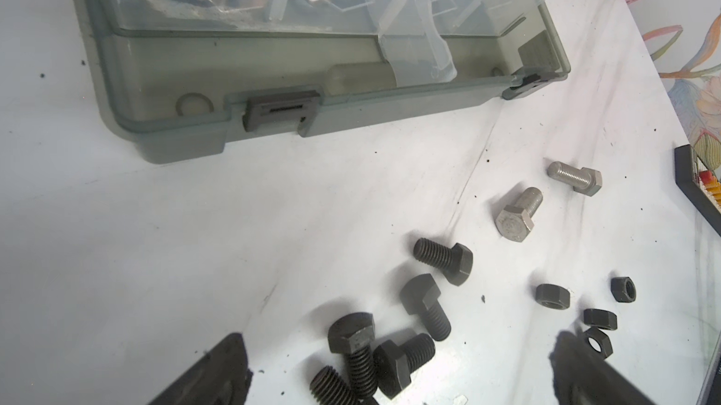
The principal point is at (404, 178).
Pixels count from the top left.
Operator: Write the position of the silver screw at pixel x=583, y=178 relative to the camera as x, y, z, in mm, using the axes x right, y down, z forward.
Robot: [171, 4, 291]
